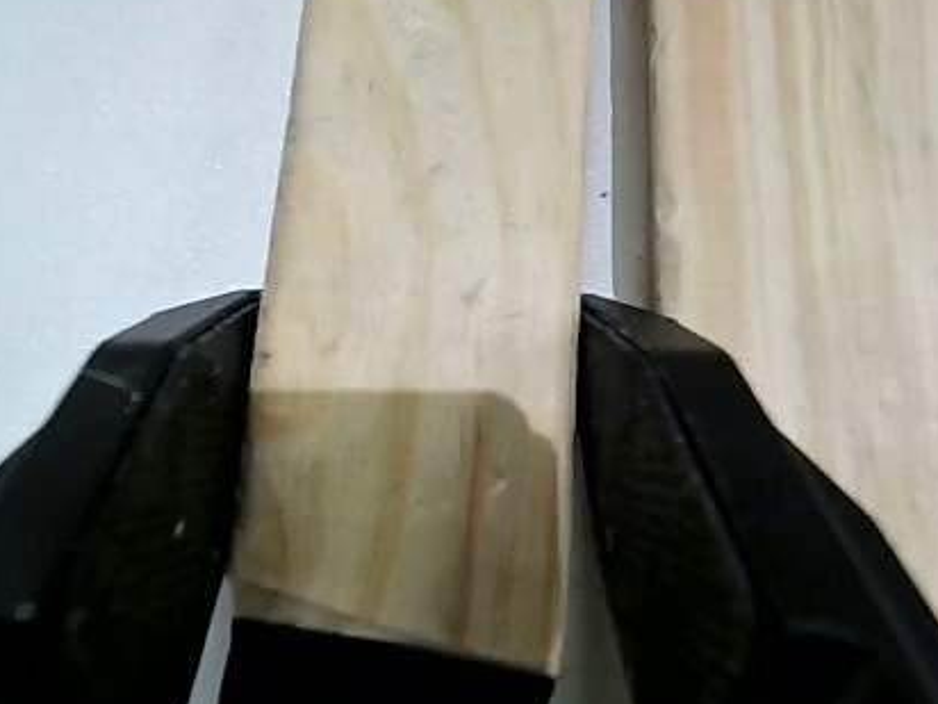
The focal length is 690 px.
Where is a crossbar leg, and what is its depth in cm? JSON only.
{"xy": [426, 201], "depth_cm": 8.9}
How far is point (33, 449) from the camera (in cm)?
6.2
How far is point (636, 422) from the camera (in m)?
0.07
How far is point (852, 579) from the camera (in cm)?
5.6
